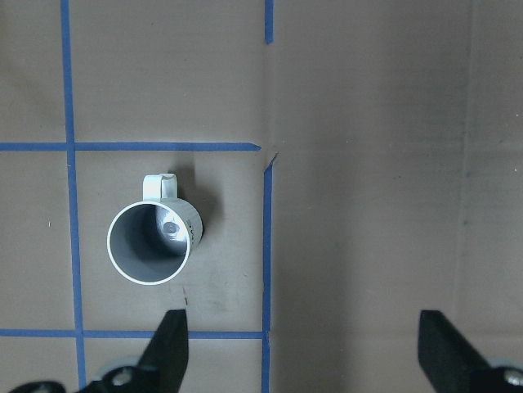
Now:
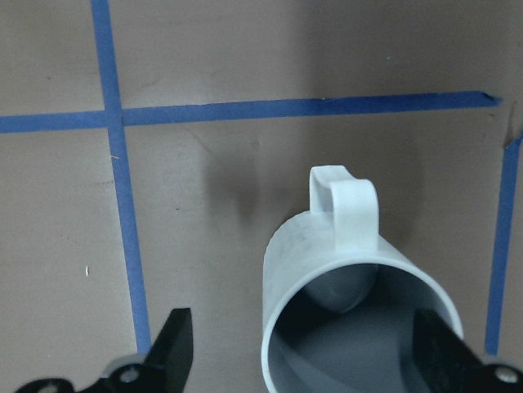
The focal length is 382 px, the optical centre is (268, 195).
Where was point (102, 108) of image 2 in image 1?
[65, 141]
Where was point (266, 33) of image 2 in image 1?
[145, 111]
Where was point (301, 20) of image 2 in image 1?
[161, 106]
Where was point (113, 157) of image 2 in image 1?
[68, 165]
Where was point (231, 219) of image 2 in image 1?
[126, 201]
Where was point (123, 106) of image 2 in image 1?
[75, 141]
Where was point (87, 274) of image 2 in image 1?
[49, 226]
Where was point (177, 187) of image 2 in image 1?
[99, 182]
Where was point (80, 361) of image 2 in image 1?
[40, 277]
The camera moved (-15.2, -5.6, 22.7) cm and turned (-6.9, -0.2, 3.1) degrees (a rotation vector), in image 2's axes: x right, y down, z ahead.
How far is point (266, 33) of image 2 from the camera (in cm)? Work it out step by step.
Match in image 1: (145, 111)
Lens distortion: small
Corrected for the turn = (145, 111) rotated by (6.9, 0.2, -3.1) degrees = (137, 68)
Parallax in x = 137 − 266 = -129 px
Pixels from centre = 137 − 268 = -131 px
Depth = (focal length × move right − pixels from centre × move ahead) / parallax = (382 × (-15.2) − (-131) × 22.7) / (-129) = (-5806.4 − (-2973.7)) / (-129) = -2832.7 / (-129) = 22.0 cm
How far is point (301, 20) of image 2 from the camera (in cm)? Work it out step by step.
Match in image 1: (161, 106)
Lens distortion: small
Corrected for the turn = (161, 106) rotated by (6.9, 0.2, -3.1) degrees = (153, 62)
Parallax in x = 153 − 301 = -148 px
Pixels from centre = 153 − 268 = -115 px
Depth = (focal length × move right − pixels from centre × move ahead) / parallax = (382 × (-15.2) − (-115) × 22.7) / (-148) = (-5806.4 − (-2610.5)) / (-148) = -3195.9 / (-148) = 21.6 cm
